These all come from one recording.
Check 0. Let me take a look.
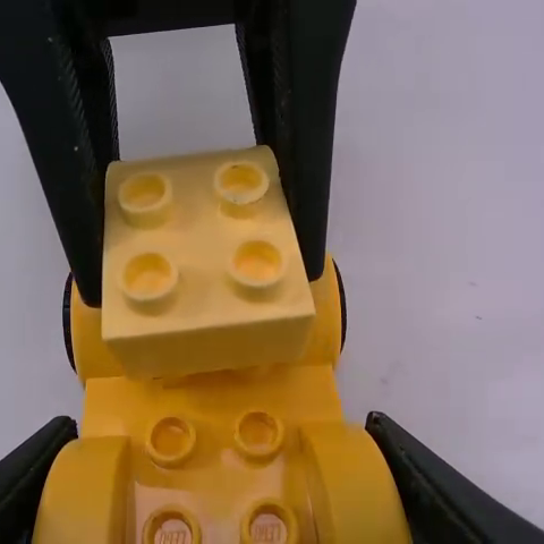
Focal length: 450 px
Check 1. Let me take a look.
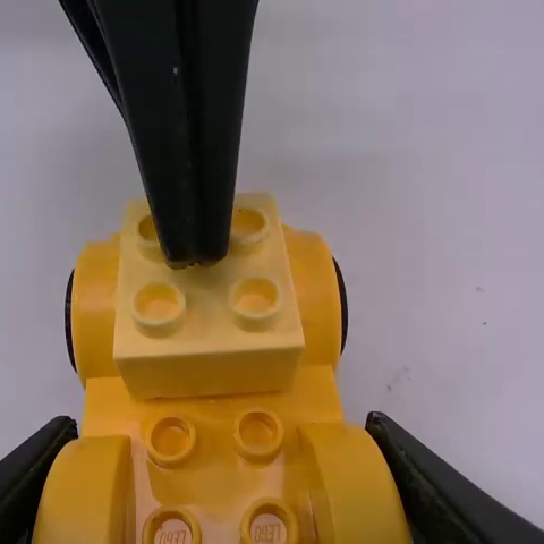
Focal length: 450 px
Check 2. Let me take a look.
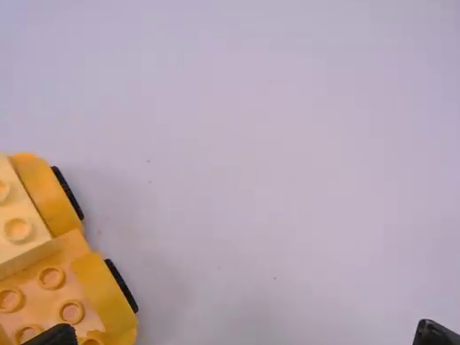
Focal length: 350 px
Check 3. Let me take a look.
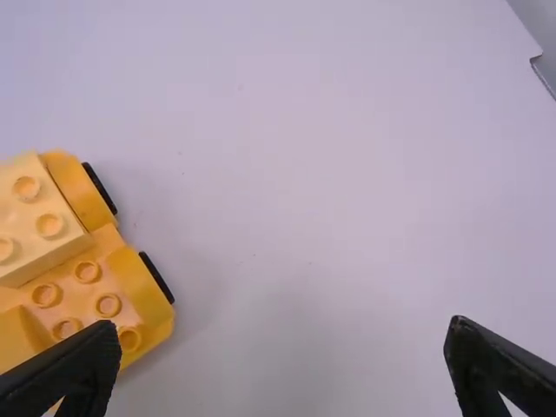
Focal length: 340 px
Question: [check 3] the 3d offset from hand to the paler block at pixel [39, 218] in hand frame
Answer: 8.4 centimeters left, then 2.0 centimeters up, then 3.4 centimeters forward.

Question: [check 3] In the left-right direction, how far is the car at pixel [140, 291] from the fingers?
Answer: 5.3 centimeters left.

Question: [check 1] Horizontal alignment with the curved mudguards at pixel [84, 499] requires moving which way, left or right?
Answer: Left.

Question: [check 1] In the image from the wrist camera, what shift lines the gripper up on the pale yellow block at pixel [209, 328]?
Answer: 0.2 centimeters left, then 3.3 centimeters up.

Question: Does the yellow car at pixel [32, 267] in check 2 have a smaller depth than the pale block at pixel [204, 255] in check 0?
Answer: No.

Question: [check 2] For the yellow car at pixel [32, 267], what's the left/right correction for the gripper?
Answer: 8.1 centimeters left.

